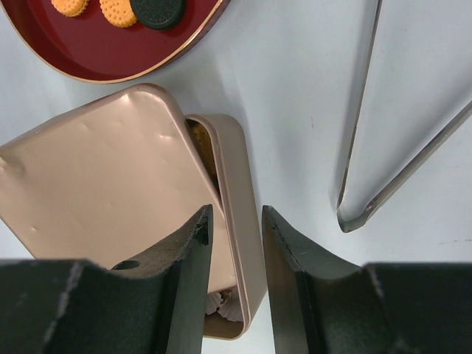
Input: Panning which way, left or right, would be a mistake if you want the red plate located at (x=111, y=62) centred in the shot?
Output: Right.
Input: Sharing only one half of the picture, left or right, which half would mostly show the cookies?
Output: Left.
